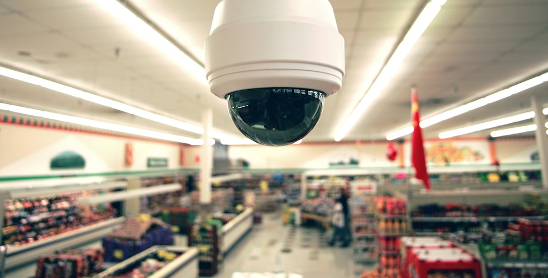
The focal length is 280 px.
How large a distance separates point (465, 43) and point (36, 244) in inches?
381

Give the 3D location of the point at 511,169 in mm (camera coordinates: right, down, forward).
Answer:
(12660, 1645, 15156)

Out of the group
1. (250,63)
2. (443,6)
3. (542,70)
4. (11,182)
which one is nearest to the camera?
(250,63)

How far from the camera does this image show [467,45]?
4.23 meters

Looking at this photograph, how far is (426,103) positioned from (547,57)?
325cm

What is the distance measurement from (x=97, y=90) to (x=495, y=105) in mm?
10408

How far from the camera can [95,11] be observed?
310 cm

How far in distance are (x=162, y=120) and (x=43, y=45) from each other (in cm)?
449

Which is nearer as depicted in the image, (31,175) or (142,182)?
(31,175)

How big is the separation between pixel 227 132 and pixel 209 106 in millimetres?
5732

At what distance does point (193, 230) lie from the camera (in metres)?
6.58

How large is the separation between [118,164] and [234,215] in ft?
18.2

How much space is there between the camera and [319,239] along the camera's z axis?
911cm

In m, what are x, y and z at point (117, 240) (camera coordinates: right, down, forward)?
(-3.54, 2.30, 6.41)

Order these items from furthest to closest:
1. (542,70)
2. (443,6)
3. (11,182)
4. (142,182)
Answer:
(142,182) → (11,182) → (542,70) → (443,6)

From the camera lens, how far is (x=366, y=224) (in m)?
7.00

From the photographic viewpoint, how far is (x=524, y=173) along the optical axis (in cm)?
1499

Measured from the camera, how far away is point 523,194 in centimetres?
602

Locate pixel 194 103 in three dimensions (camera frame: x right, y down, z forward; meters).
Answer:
(-2.12, -0.96, 7.62)

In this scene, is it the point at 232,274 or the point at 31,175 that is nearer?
the point at 232,274

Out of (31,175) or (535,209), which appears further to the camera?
(31,175)

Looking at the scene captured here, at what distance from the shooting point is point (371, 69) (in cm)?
534

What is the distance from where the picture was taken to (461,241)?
13.6 ft
